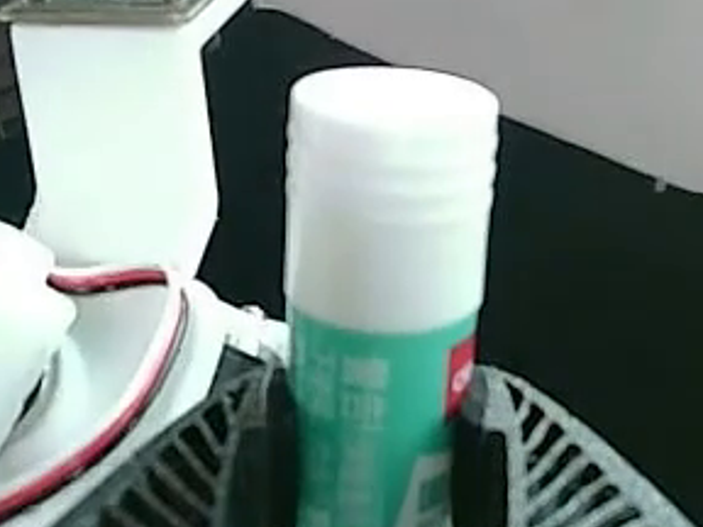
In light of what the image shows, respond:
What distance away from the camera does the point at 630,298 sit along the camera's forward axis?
513 millimetres

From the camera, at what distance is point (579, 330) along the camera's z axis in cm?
50.2

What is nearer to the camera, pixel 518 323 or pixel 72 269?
pixel 72 269

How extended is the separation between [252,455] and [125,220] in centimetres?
9.7

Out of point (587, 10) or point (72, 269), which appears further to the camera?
point (587, 10)

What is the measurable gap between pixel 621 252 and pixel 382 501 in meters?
0.437

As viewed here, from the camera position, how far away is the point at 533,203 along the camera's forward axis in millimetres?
576

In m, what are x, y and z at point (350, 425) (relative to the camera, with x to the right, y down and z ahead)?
(0.000, 0.018, 0.120)

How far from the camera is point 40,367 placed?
0.588ft

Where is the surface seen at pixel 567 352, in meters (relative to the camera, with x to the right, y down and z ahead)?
(0.098, 0.041, 0.494)

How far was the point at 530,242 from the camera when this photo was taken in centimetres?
55.2

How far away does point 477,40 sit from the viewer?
2.077 ft

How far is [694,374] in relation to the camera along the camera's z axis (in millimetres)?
474

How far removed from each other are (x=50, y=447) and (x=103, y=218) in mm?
46

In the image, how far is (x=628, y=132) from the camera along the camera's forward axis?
0.580 metres

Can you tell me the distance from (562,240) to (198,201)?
37.4 centimetres

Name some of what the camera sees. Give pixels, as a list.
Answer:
- glue stick [391,208]
